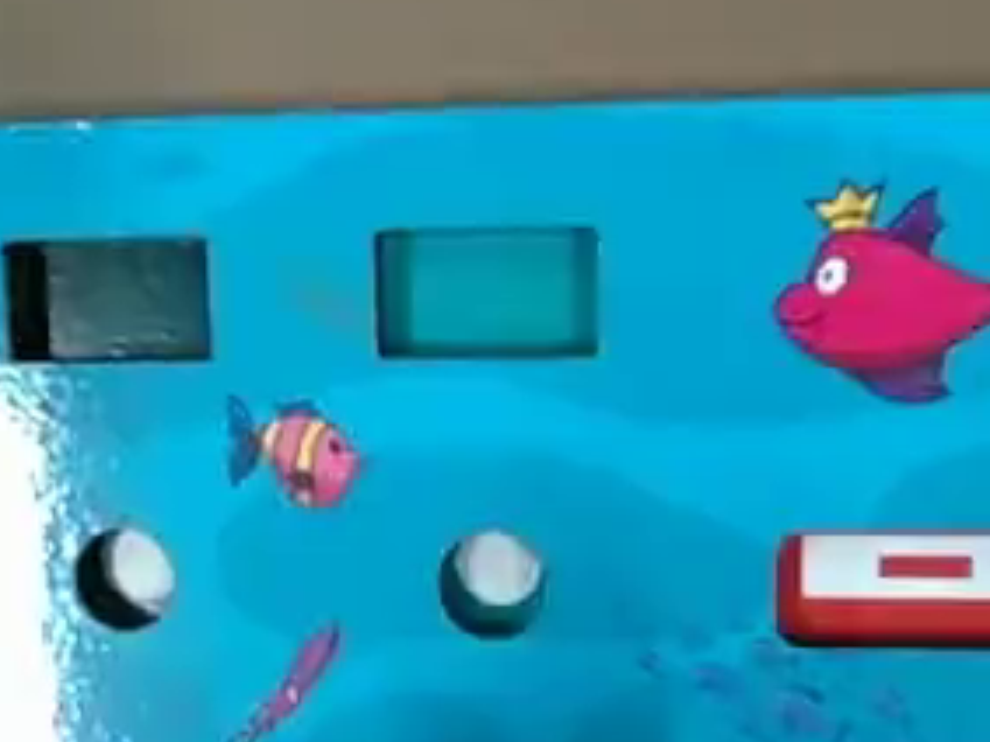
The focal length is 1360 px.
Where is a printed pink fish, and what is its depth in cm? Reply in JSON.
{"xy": [313, 456], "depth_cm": 15.7}
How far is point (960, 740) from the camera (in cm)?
15.2
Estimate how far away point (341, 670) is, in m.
0.160
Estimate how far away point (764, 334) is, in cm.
14.8
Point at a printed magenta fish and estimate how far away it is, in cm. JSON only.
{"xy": [879, 309], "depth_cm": 14.6}
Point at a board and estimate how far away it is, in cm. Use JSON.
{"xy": [701, 498], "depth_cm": 15.2}
